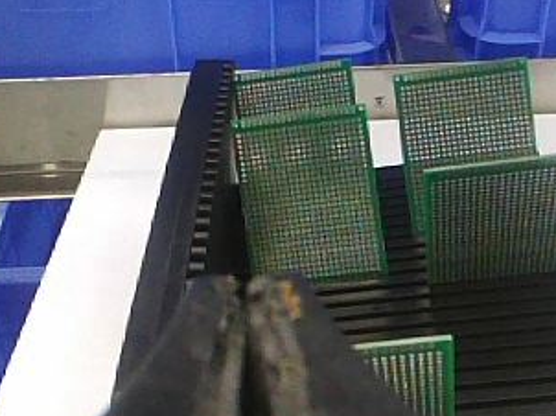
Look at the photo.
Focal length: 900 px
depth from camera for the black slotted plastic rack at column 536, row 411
32.0 centimetres
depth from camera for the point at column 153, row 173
54.0 centimetres
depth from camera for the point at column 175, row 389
9.0 centimetres
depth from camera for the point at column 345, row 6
56.5 centimetres
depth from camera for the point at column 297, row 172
39.6 centimetres
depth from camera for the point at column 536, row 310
36.8 centimetres
